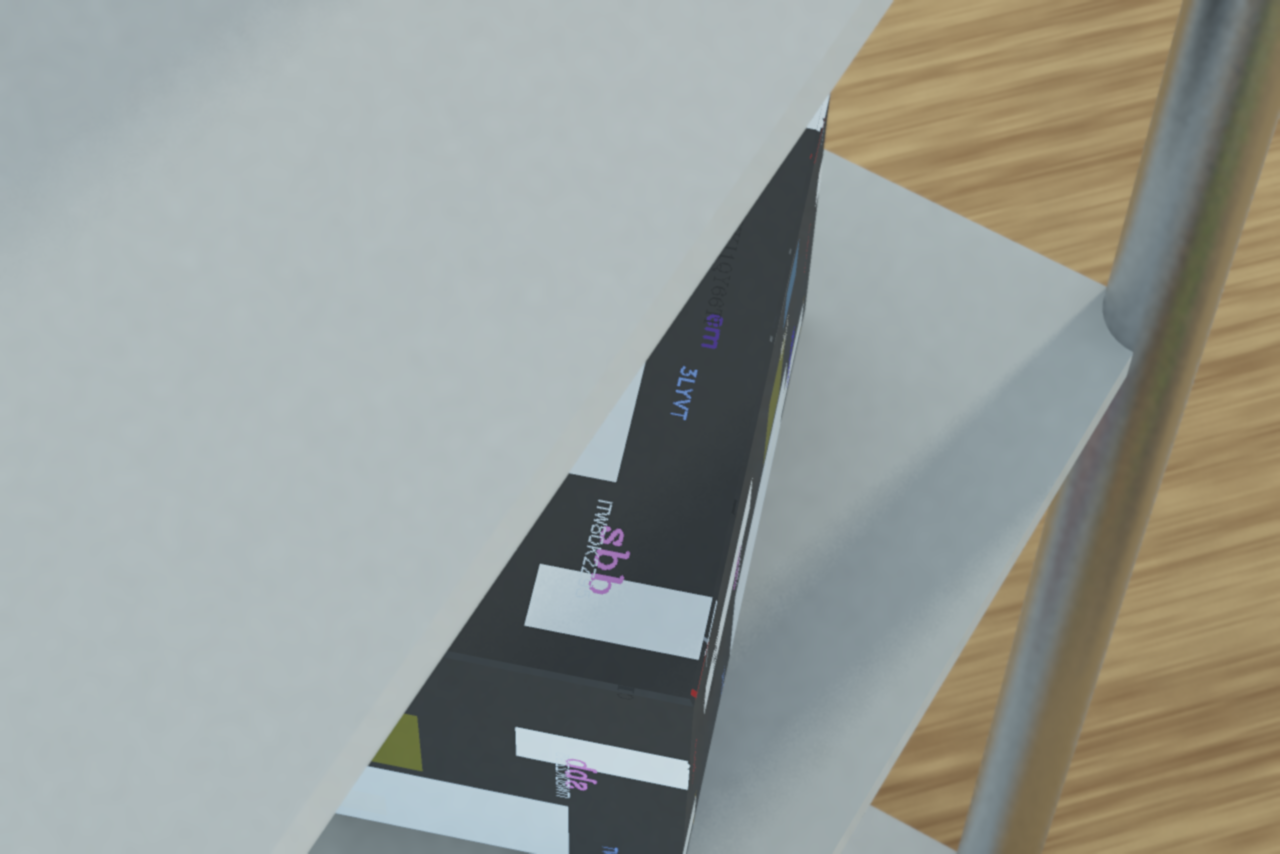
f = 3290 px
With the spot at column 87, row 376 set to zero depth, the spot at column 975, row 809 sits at 529 mm.
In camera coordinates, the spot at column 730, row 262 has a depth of 533 mm.
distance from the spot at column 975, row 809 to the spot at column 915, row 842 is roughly 50 mm
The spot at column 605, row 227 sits 292 mm from the camera.
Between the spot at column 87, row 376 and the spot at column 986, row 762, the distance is 529 mm.
